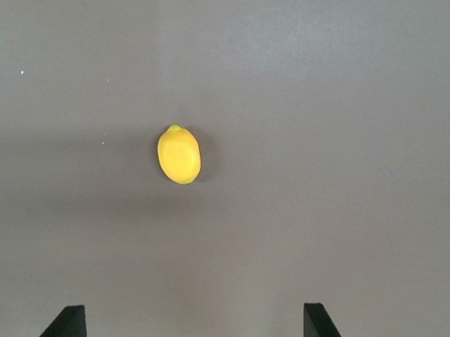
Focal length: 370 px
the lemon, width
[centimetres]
About 6.1 cm, judging by the image.
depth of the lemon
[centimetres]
About 53.5 cm.
